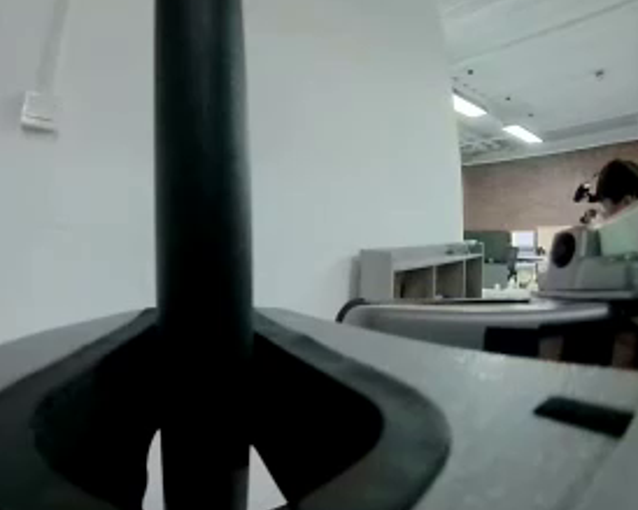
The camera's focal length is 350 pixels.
which is deeper the surface at column 61, row 243 or the surface at column 129, row 264
surface at column 129, row 264
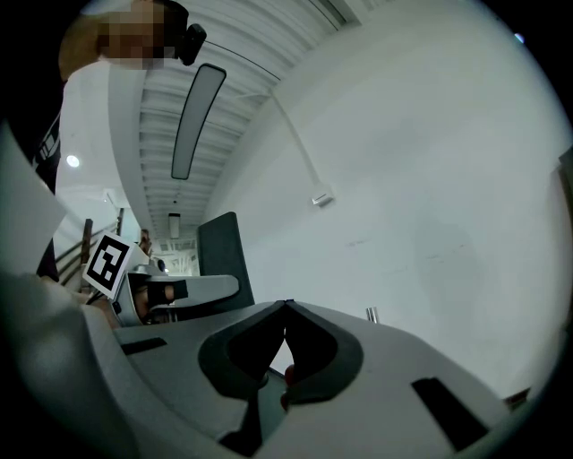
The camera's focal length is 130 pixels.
which is deeper the surface at column 203, row 127 or the surface at column 212, row 162
surface at column 212, row 162
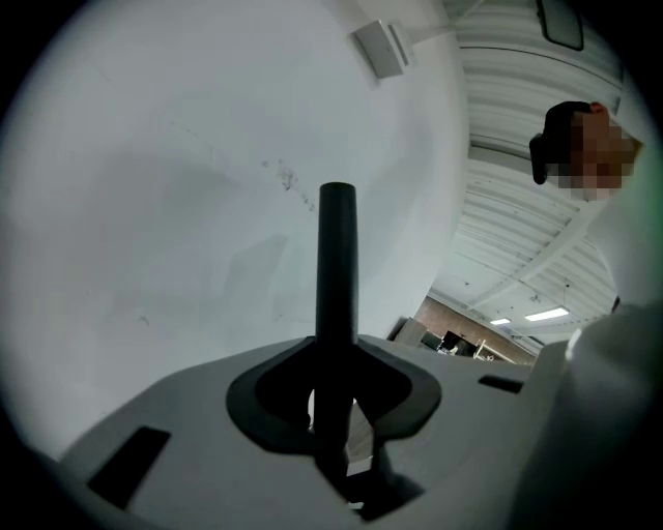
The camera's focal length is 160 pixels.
which is deeper the surface at column 292, row 217 or the surface at column 204, row 210
surface at column 292, row 217
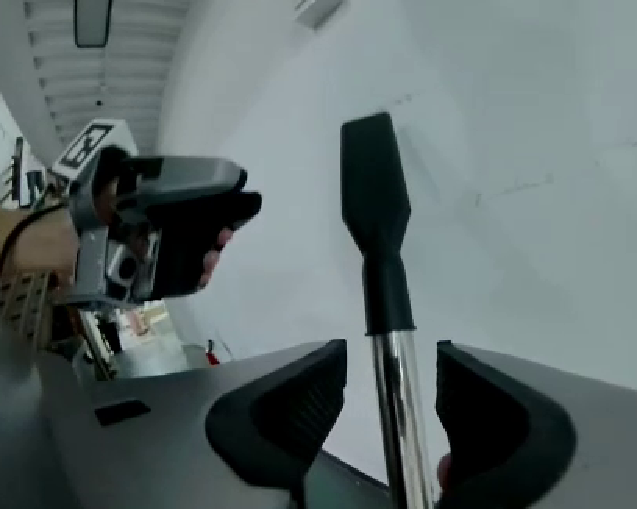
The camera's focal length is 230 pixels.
which is deeper the surface at column 509, row 300 or the surface at column 192, row 352
surface at column 192, row 352
